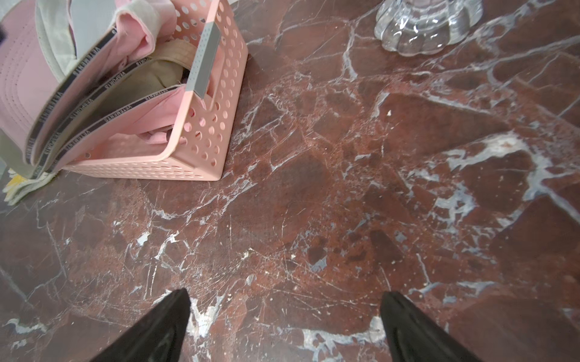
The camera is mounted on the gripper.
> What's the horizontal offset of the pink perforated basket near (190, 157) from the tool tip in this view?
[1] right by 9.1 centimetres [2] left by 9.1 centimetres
2
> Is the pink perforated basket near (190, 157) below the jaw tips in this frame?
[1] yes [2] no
2
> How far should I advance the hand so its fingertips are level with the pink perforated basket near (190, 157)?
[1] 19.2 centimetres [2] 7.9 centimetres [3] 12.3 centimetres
3
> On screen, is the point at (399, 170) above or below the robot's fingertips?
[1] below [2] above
2
